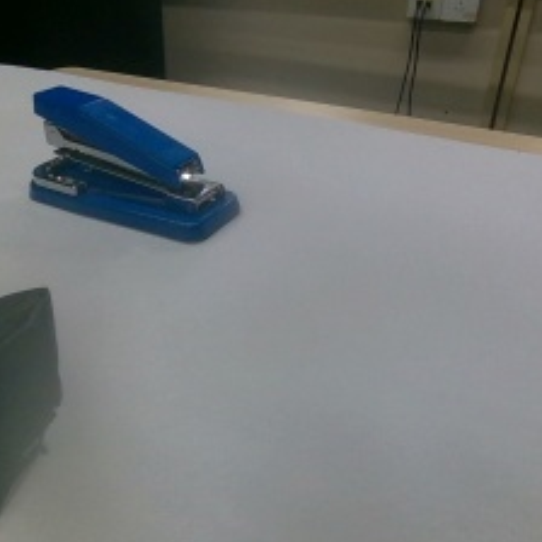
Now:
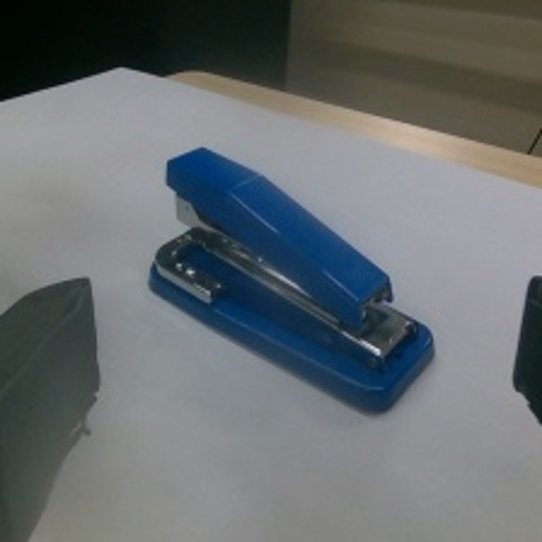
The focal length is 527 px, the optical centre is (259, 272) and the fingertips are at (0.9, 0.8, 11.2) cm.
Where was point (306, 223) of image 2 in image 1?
[137, 125]
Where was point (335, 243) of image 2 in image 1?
[159, 135]
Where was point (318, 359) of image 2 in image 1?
[152, 213]
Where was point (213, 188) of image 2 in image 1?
[69, 108]
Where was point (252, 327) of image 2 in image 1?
[108, 205]
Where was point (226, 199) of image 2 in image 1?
[78, 114]
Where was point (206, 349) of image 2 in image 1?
[74, 227]
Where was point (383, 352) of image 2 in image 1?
[197, 200]
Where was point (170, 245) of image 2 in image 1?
[45, 164]
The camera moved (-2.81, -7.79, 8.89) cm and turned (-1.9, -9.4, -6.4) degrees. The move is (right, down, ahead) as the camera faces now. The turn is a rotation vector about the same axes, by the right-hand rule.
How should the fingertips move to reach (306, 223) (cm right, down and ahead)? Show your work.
Same point in image 1: (137, 125)
Lens distortion: small
With the camera's turn undone = (137, 125) rotated by (1.9, 9.4, 6.4) degrees = (242, 102)
Parallax in y = 102 - 223 = -121 px
Pixels from centre = 102 - 272 = -170 px
Depth = (focal length * move down - pixels from centre * move ahead) / parallax = (527 * (-7.79) - (-170) * 8.89) / (-121) = (-4105.33 - (-1511.3)) / (-121) = -2594.03 / (-121) = 21.4 cm
Right of the camera = (x - centre x) * depth / focal length = (306 - 259) * 21.4 / 527 = 1.9 cm
Down from the camera = (y - centre y) * depth / focal length = (223 - 272) * 21.4 / 527 = -2.0 cm
Offset = (right, down, depth) - fingertips = (1.9, -2.0, 21.4) - (0.9, 0.8, 11.2) = (1.0, -2.8, 10.2) cm
Would the fingertips close on that exact spot? no
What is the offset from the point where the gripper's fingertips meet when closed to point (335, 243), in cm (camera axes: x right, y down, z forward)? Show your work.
Same point in image 1: (159, 135)
Lens distortion: small
With the camera's turn undone = (159, 135) rotated by (1.9, 9.4, 6.4) degrees = (263, 113)
Parallax in y = 113 - 243 = -130 px
Pixels from centre = 113 - 272 = -159 px
Depth = (focal length * move down - pixels from centre * move ahead) / parallax = (527 * (-7.79) - (-159) * 8.89) / (-130) = (-4105.33 - (-1413.51)) / (-130) = -2691.82 / (-130) = 20.7 cm
Right of the camera = (x - centre x) * depth / focal length = (335 - 259) * 20.7 / 527 = 3.0 cm
Down from the camera = (y - centre y) * depth / focal length = (243 - 272) * 20.7 / 527 = -1.1 cm
Offset = (right, down, depth) - fingertips = (3.0, -1.1, 20.7) - (0.9, 0.8, 11.2) = (2.1, -1.9, 9.5) cm
Would the fingertips close on that exact spot? no
